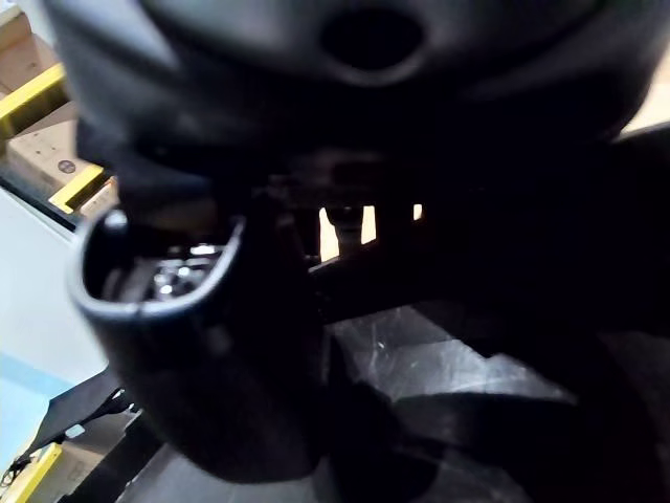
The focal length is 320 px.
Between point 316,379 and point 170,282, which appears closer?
point 170,282

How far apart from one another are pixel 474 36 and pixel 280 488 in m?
0.127

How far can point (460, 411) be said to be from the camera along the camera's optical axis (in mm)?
91

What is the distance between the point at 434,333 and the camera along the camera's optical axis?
0.109m

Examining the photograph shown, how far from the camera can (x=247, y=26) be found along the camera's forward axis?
42 mm

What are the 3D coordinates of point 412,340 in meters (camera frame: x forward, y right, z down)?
(0.108, 0.024, 0.029)

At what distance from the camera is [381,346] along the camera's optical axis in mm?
111

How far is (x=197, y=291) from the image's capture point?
0.049 metres

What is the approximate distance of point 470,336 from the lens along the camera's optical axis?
0.103 meters

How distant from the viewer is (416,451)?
9.1 centimetres

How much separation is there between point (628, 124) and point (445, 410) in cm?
8.3

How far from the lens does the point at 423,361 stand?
0.342ft

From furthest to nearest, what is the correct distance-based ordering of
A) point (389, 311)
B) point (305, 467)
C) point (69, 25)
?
point (389, 311) > point (305, 467) > point (69, 25)

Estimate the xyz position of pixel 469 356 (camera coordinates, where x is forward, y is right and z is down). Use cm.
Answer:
(10.0, 4.0, 3.2)

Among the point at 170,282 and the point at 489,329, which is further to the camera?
the point at 489,329

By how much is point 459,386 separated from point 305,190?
0.243 feet

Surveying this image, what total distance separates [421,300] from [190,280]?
75 mm

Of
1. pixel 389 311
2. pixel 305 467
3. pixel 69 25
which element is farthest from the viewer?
pixel 389 311

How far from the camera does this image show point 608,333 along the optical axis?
9.0 cm

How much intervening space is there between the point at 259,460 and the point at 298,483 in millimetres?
48

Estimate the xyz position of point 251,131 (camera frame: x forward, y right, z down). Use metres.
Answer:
(0.051, -0.015, -0.020)

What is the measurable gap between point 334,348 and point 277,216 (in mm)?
54

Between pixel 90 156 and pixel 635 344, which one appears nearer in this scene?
pixel 90 156
